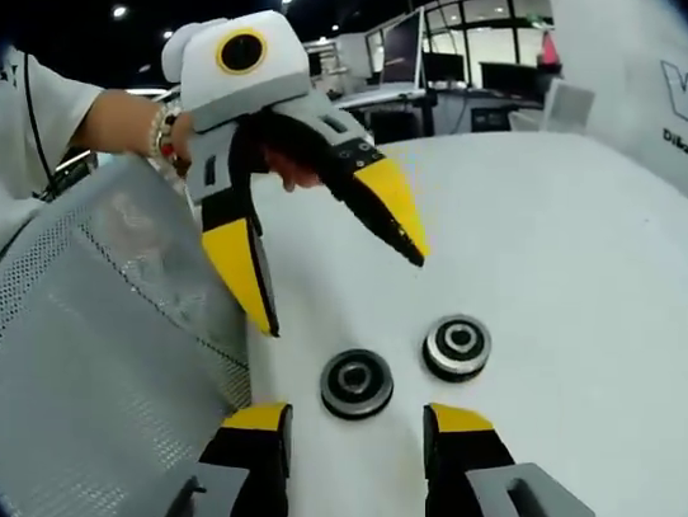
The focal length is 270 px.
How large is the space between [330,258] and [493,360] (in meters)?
0.174

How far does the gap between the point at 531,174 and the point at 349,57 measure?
4.938 meters

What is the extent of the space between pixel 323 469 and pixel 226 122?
8.23 inches

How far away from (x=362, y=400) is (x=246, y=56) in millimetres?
198

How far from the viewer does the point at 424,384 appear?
14.8cm

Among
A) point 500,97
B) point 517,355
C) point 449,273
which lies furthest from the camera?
point 500,97

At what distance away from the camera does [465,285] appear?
0.205 metres

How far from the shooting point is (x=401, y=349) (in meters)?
0.171

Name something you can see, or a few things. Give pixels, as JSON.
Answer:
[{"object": "dark rubber rings", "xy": [330, 386]}, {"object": "mesh chair", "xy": [89, 371]}]

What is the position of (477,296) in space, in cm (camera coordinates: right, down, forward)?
(10.6, 3.0, 19.3)

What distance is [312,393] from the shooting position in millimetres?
156

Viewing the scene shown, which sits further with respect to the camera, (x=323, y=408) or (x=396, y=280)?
(x=396, y=280)

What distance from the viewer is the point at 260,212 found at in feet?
1.265

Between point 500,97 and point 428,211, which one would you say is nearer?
point 428,211

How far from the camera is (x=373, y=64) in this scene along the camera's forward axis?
3954mm

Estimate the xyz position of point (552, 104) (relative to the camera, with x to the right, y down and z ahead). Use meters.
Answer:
(1.138, -0.887, 0.967)

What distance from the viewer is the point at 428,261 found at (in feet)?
0.777

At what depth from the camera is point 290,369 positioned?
0.174m
